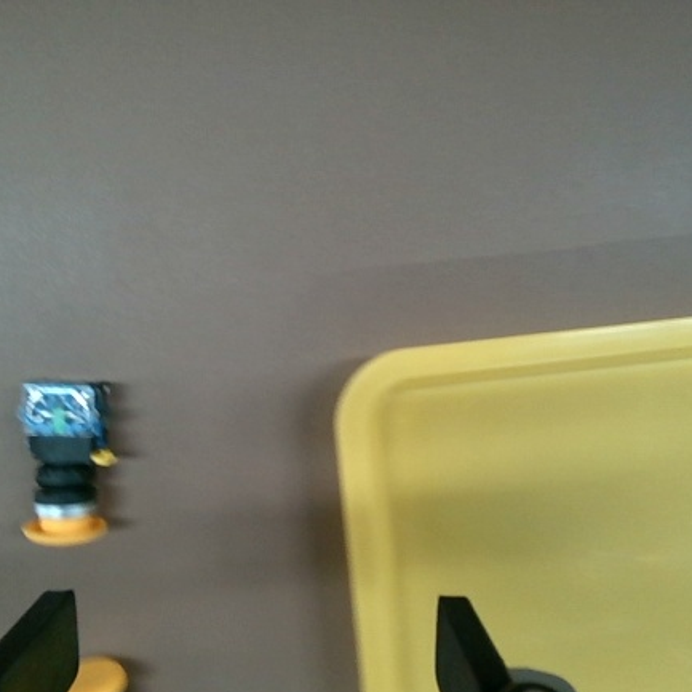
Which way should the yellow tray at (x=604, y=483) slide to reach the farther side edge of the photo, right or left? Left.
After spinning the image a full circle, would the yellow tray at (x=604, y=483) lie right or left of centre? Right.
